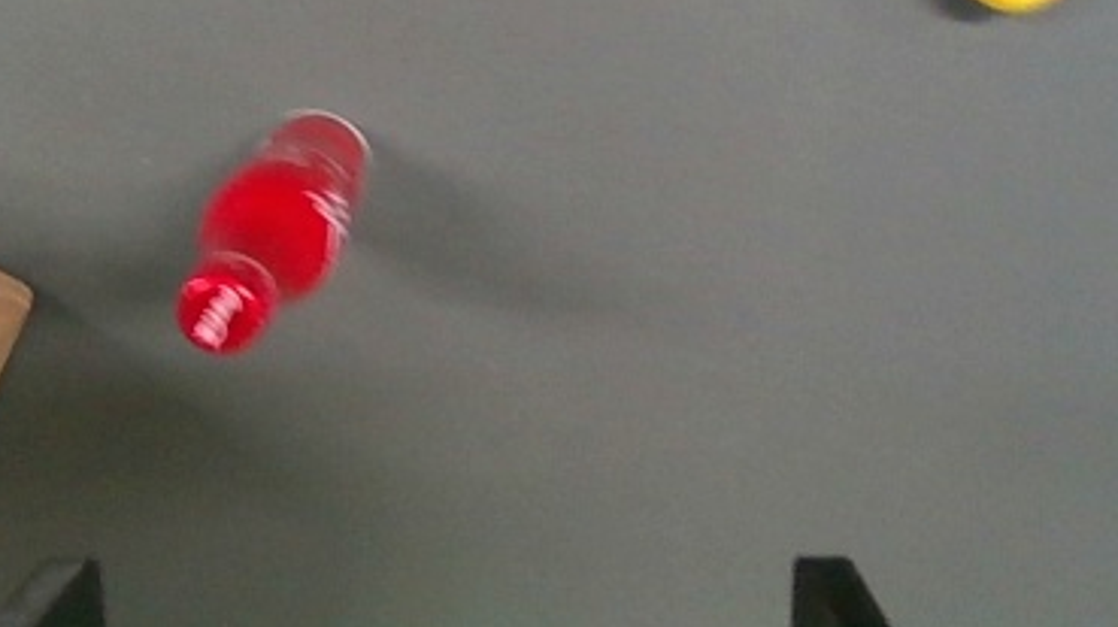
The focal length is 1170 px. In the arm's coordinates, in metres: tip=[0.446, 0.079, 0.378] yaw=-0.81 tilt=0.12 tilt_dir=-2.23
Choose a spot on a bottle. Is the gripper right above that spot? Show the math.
Bottle: at (274, 225)
Going straight down, the gripper lands at: (474, 85)
Gap right in the image ≈ -0.070 m
Gap up in the image ≈ -0.027 m
Image right, in the arm's axes = (cos(yaw), sin(yaw)) = (cos(-0.81), sin(-0.81)) = (0.689, -0.724)
Image up, in the arm's axes = (-sin(yaw), cos(yaw)) = (0.724, 0.689)
Move = gap right × image right + gap up × image up = -0.070 × (0.689, -0.724) + (-0.027) × (0.724, 0.689) = (-0.068, 0.032) m
Target = tip + move = (0.446, 0.079) + (-0.068, 0.032) = (0.378, 0.111) m
Length of the move = √((-0.068)² + 0.032²) = 0.075 m
Lined up (within 0.02 m)? 0.075 ≥ 0.02, so no
